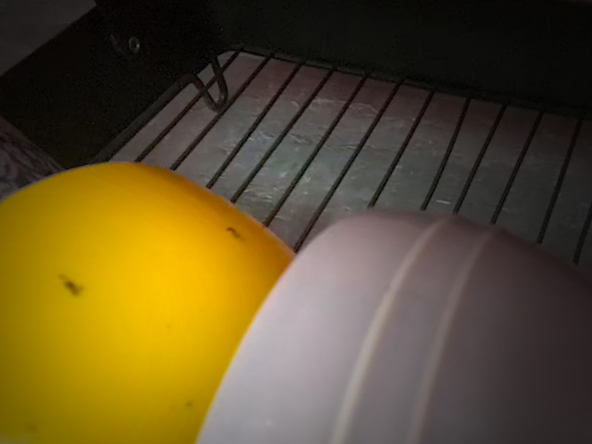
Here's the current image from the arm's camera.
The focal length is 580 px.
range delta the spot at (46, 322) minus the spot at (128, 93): -0.176 m
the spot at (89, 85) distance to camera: 0.265 m
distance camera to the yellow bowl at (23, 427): 0.094 m
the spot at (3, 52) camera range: 0.418 m
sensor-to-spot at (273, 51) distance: 0.300 m
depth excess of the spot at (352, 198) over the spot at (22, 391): 0.171 m
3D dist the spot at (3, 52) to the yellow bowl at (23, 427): 0.366 m
